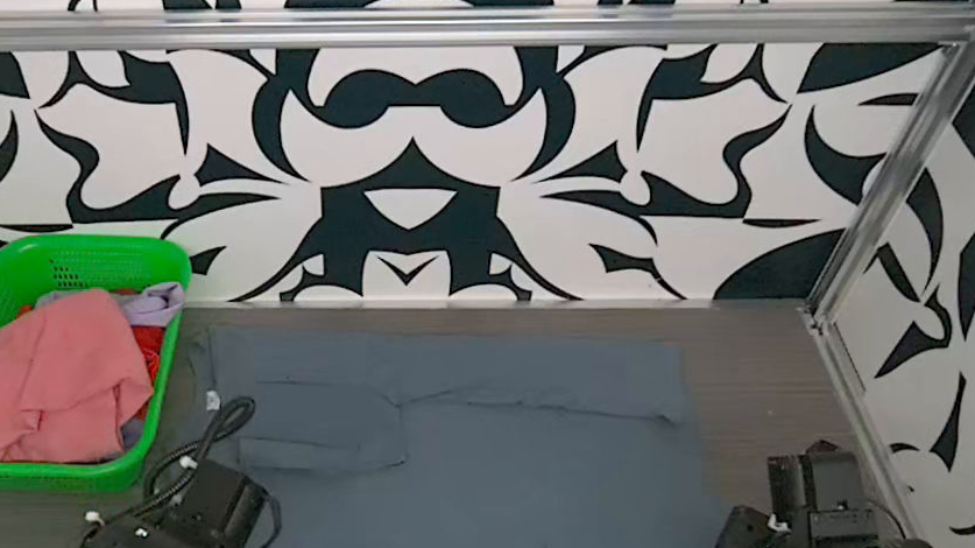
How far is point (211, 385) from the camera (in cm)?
113.4
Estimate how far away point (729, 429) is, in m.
1.115
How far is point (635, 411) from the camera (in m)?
1.106
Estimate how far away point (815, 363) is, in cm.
120.9
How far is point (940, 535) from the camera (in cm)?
103.5
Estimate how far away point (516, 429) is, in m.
1.105
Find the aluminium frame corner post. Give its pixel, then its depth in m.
(846, 269), 1.202 m
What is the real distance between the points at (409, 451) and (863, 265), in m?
0.673
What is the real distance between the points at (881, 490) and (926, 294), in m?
0.242
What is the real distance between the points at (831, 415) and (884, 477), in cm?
9.8
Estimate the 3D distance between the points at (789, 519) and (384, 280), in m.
0.692
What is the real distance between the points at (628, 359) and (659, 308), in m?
0.135
